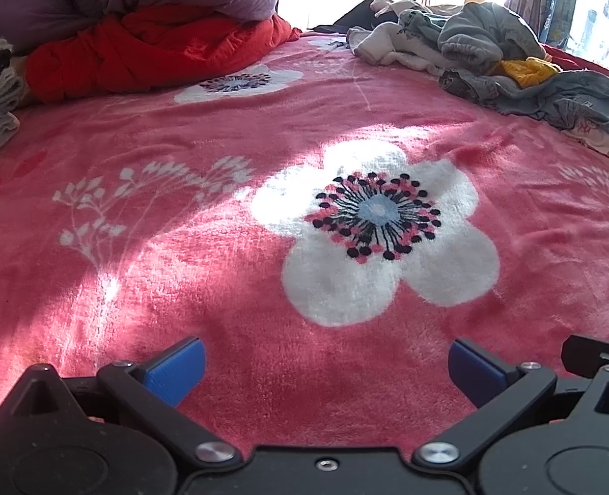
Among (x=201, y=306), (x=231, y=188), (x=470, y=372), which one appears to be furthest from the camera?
(x=231, y=188)

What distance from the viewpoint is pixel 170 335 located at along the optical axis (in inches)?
8.85

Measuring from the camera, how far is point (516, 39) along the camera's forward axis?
0.640 metres

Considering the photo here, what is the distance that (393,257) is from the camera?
283mm

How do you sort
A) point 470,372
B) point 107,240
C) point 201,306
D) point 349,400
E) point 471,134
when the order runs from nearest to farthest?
point 470,372 < point 349,400 < point 201,306 < point 107,240 < point 471,134

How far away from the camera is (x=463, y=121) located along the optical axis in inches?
19.20

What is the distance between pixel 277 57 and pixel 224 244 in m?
0.603

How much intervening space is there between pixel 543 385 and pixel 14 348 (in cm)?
29.0

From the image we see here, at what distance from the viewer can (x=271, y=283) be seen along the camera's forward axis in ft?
0.861

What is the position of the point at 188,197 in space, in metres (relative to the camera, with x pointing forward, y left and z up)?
(0.332, 0.105, 0.045)

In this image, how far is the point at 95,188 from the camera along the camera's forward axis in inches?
13.35

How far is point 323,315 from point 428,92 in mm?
507

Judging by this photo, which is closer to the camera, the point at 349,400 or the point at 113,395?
the point at 113,395

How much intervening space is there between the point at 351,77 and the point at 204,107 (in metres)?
0.276

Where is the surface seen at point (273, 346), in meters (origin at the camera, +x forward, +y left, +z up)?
(0.225, 0.019, -0.060)

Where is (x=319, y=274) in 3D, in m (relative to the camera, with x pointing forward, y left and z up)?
(0.269, -0.011, -0.019)

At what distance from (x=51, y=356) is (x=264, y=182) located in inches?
9.38

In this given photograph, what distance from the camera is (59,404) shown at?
0.225ft

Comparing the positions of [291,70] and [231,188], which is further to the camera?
[291,70]

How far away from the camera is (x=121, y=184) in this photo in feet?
1.137

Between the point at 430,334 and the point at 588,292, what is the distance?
0.535ft

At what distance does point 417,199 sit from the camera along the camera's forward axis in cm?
34.8

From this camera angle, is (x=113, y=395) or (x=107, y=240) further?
(x=107, y=240)
